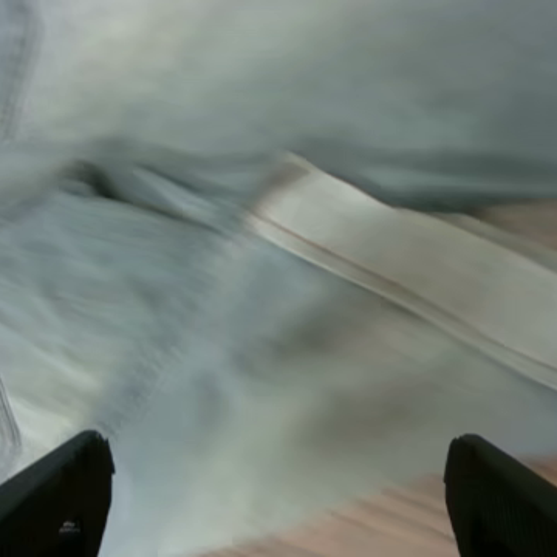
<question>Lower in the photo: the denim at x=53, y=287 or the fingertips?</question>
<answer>The fingertips.</answer>
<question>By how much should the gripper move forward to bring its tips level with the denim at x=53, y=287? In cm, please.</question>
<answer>Roughly 17.3 cm.</answer>
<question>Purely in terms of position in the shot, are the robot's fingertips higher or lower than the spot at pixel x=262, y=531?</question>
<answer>Higher.</answer>
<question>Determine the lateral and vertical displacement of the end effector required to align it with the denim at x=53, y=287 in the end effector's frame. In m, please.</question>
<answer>0.123 m to the left / 0.048 m down.</answer>
